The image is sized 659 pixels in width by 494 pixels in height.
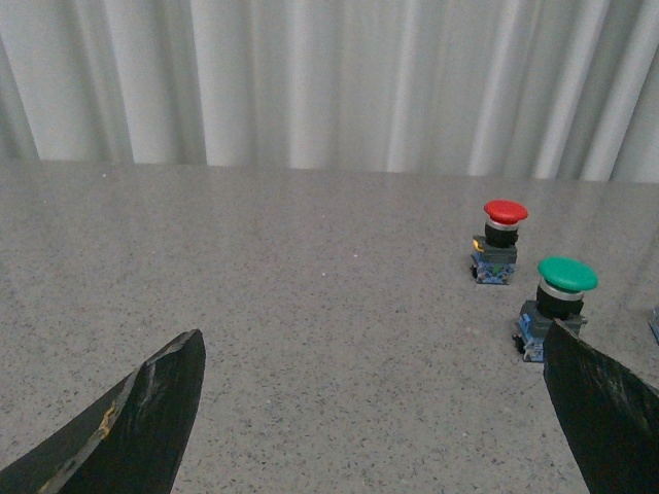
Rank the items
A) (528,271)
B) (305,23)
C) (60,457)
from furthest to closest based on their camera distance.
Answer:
(305,23)
(528,271)
(60,457)

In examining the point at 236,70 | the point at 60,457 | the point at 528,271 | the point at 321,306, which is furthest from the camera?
the point at 236,70

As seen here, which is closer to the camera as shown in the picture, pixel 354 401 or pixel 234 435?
pixel 234 435

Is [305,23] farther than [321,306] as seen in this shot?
Yes

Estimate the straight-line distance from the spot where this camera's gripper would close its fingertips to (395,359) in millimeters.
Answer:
216

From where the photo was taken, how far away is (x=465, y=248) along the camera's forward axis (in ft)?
1.51

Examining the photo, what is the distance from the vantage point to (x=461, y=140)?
26.45 inches

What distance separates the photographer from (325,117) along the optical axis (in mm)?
662

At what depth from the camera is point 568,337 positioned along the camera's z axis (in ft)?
0.30

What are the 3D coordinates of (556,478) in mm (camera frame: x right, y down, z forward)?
(127, 125, 227)

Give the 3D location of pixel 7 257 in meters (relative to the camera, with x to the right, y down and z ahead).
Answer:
(-0.334, 0.005, 0.423)

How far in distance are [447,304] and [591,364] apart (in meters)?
0.29

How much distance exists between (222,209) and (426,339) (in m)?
0.33

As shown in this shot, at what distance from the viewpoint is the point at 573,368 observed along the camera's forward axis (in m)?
0.09

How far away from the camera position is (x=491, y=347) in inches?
12.61

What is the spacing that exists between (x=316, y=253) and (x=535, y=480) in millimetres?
282

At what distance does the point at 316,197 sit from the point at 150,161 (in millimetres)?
315

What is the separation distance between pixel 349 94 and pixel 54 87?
477 millimetres

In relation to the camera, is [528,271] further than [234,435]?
Yes

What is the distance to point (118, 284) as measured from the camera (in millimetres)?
383

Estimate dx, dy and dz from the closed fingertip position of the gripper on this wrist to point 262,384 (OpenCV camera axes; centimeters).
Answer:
(-5.5, 6.9, 18.0)

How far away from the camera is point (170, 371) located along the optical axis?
80 mm

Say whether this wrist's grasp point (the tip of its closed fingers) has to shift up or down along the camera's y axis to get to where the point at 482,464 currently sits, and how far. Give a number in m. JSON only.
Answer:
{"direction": "down", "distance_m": 0.100}

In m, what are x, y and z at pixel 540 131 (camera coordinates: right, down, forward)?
(0.344, -0.199, 0.665)

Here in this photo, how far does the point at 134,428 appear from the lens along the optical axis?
6.9cm

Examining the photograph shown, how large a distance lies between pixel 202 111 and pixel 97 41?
0.619ft

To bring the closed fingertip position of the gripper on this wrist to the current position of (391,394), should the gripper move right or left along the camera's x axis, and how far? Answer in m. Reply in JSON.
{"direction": "right", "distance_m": 0.033}
